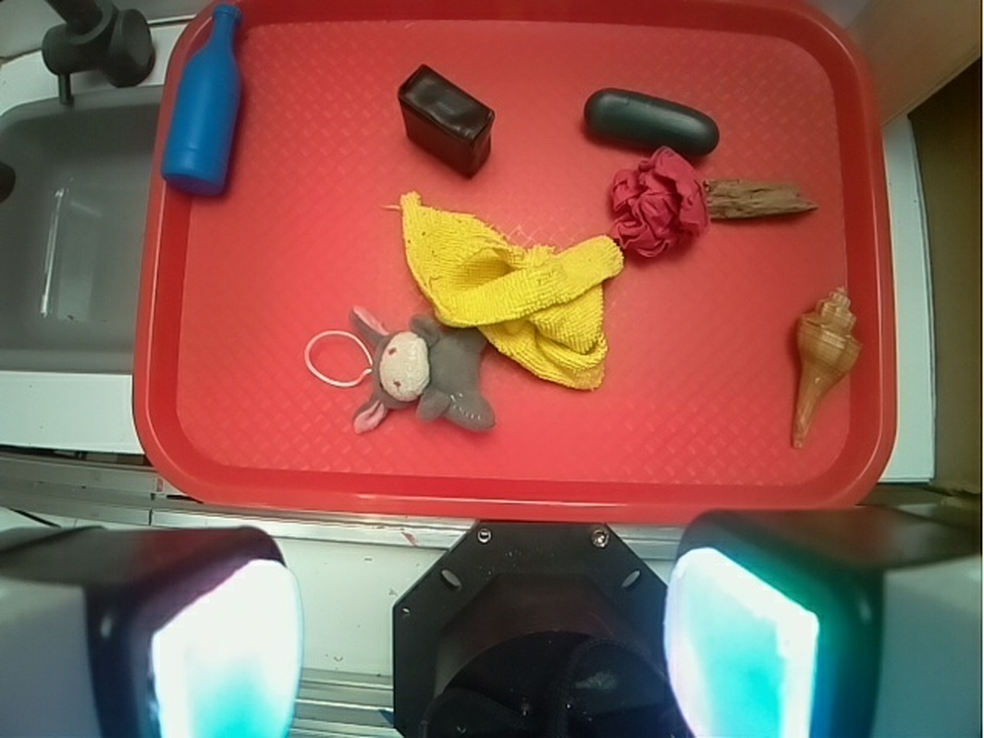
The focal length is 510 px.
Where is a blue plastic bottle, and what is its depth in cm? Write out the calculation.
Location: (205, 105)
Endpoints: (177, 93), (239, 104)
Size in the image = √((239 - 177)² + (104 - 93)²) = 63 px
Actual size ≈ 3.5 cm
Depth = focal length · actual size / size in the image = 510 · 3.5 / 63 = 28.3 cm
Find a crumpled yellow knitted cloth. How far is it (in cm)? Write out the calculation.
Location: (515, 292)
Endpoints: (411, 272), (603, 315)
Size in the image = √((603 - 411)² + (315 - 272)²) = 197 px
Actual size ≈ 10.2 cm
Depth = focal length · actual size / size in the image = 510 · 10.2 / 197 = 26.4 cm
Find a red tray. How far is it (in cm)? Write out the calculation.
Location: (508, 448)
Endpoints: (145, 262), (889, 262)
Size in the image = 889 - 145 = 744 px
Actual size ≈ 43.1 cm
Depth = focal length · actual size / size in the image = 510 · 43.1 / 744 = 29.5 cm
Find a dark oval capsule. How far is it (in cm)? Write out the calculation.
Location: (651, 122)
Endpoints: (584, 108), (717, 141)
Size in the image = √((717 - 584)² + (141 - 108)²) = 137 px
Actual size ≈ 7.6 cm
Depth = focal length · actual size / size in the image = 510 · 7.6 / 137 = 28.3 cm
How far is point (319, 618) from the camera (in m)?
0.28
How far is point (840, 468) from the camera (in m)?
0.28
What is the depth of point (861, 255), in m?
0.28
